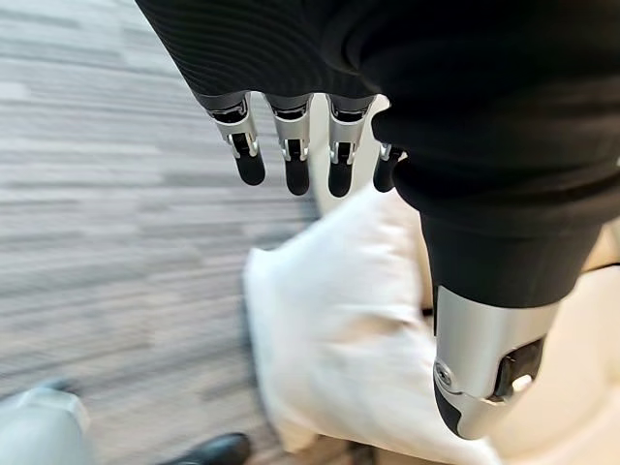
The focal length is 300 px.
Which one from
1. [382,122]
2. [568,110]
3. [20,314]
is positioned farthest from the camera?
[20,314]

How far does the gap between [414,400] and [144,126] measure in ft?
2.511

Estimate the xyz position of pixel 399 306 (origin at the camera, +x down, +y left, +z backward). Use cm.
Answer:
(7.2, -10.6, -38.8)

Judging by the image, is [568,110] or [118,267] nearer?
[568,110]

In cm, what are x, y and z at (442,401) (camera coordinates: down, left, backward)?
(4.6, -3.9, -9.3)

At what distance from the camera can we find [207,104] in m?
0.122

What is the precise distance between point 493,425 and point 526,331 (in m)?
0.046

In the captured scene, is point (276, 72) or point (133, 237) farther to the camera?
point (133, 237)

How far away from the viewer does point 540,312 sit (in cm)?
6.0

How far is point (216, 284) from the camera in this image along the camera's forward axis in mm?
638

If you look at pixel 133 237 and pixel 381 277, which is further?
pixel 133 237

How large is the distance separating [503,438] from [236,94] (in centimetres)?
48.3

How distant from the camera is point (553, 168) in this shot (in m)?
0.047

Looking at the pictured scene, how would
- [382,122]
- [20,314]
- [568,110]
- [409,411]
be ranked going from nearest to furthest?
1. [568,110]
2. [382,122]
3. [409,411]
4. [20,314]

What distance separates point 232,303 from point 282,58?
0.607 metres

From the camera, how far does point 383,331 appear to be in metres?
0.393

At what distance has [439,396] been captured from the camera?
9.4 centimetres

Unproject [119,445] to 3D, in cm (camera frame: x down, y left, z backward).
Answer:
(31.3, 31.6, -48.7)

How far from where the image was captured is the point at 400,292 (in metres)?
0.390

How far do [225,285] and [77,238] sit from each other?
0.917 ft

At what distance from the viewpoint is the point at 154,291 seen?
1.920 feet

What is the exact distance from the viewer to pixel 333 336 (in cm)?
43.6

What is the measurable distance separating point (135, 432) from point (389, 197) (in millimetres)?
556
